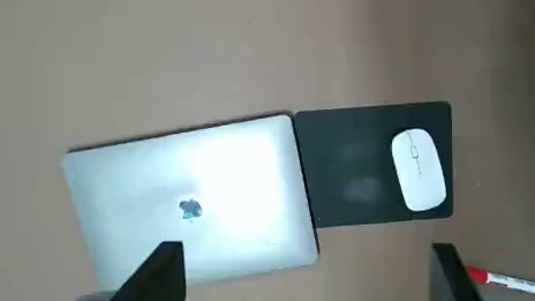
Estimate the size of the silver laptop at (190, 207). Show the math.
Physical size ≈ 30.2 cm
Edges: (82, 227), (305, 187)
Apparent size = √((305 - 82)² + (227 - 187)²) = 227 px
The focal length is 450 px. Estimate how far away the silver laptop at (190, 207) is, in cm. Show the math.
Depth = focal length × physical size / apparent size = 450 × 30.2 / 227 = 59.9 cm
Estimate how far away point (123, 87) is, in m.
0.573
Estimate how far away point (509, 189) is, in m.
0.615
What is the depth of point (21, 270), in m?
0.611
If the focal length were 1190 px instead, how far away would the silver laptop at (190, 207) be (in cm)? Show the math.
Depth = focal length × physical size / apparent size = 1190 × 30.2 / 227 = 158.3 cm
